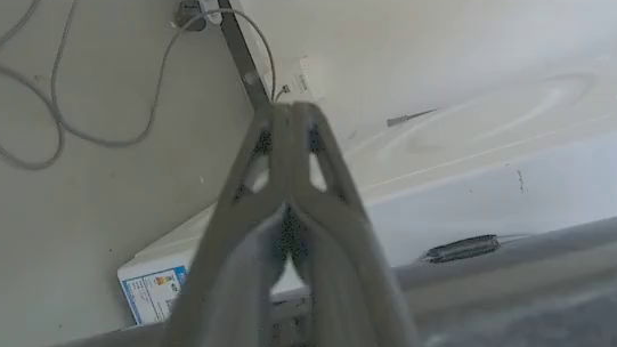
Input: Which is nearer to the camera, would you say: the point at (x=435, y=41) or the point at (x=163, y=295)?
Output: point at (x=163, y=295)
Input: Which is nearer to the camera, would you say: the point at (x=332, y=80) or the point at (x=408, y=200)?
Output: point at (x=408, y=200)
Input: Which is nearer to the camera, would you say: the point at (x=373, y=16) or the point at (x=146, y=158)?
Output: point at (x=146, y=158)
Input: The point at (x=219, y=142) is how far from the camera? Measure in inches. No need to be exact. Just the number.
Output: 42
